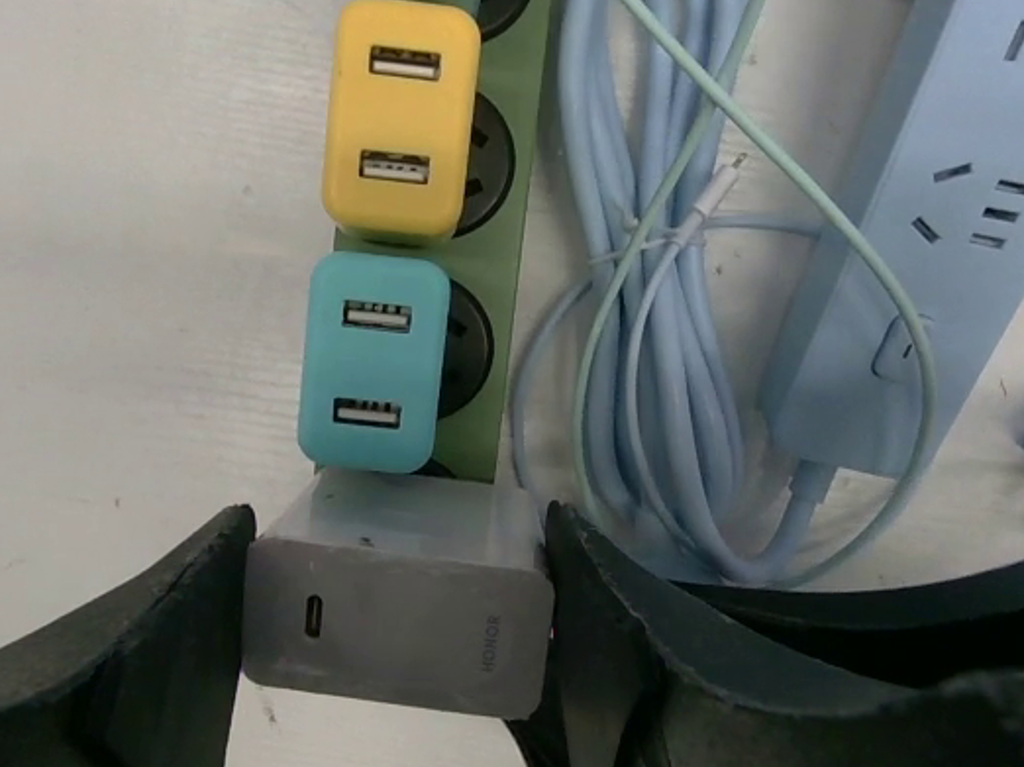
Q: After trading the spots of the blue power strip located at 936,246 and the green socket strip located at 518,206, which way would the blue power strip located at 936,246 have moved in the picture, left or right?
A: left
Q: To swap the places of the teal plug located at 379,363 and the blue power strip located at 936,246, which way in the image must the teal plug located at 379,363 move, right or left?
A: right
